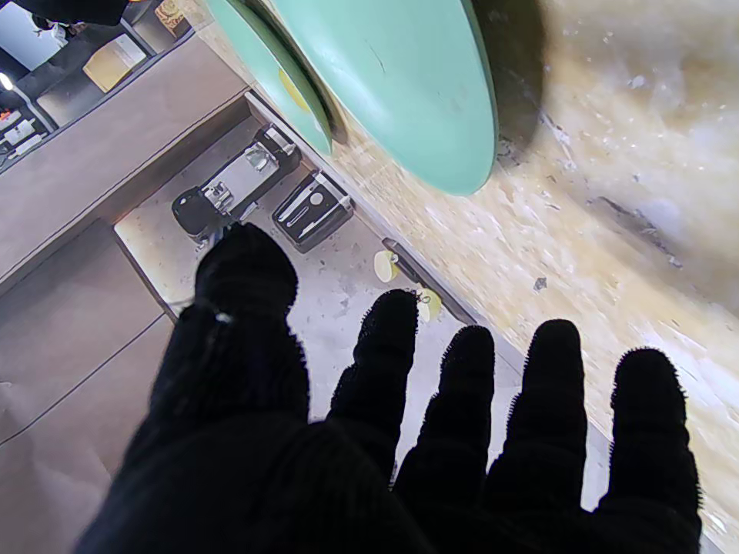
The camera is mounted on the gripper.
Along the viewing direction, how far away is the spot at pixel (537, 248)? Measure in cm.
23.1 centimetres
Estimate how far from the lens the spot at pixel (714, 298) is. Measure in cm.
13.6 centimetres
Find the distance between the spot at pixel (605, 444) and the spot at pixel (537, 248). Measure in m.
0.338 metres
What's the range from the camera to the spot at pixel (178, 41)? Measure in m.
0.802 metres
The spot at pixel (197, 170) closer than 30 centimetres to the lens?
no
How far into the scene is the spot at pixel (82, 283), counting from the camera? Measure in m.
0.692 metres
